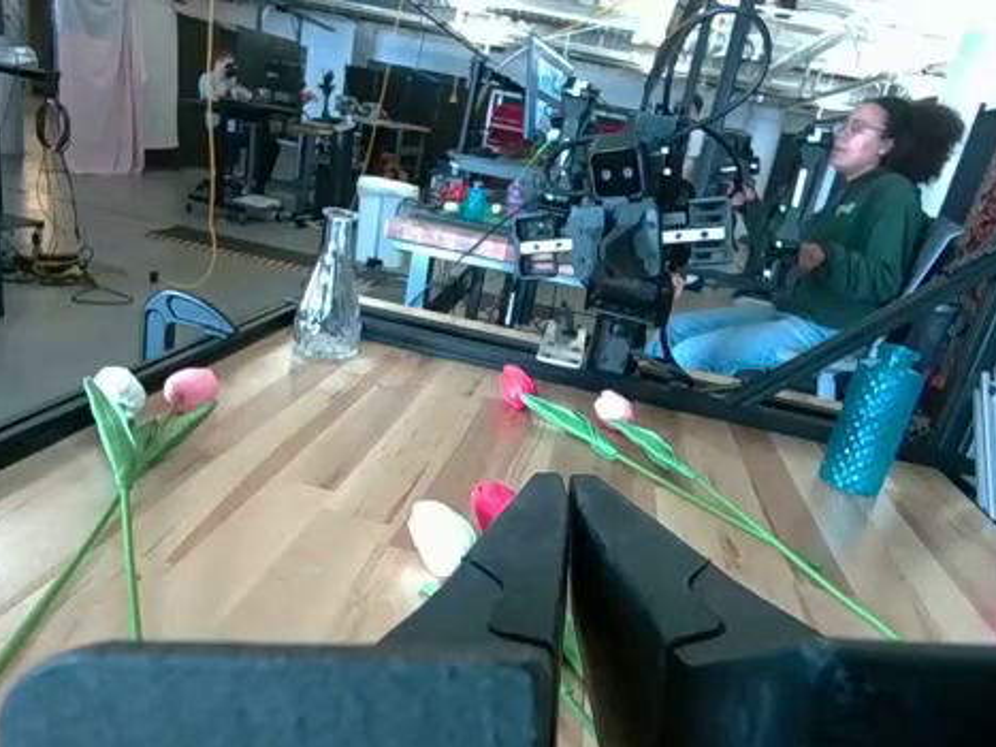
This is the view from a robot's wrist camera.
| Wrist image vertical direction from the gripper's centerline for the stem at (3, 660) | down |
| TCP to the green leaf at (111, 425) along tool axis (cm) | 29 |
| the stem at (3, 660) forward offset from fingertips along the approach axis (cm) | 13 |
| the green leaf at (111, 425) horizontal offset from tool tip (cm; use signs: + is right) | -25 |
| L/R of the stem at (3, 660) w.r.t. gripper | left |
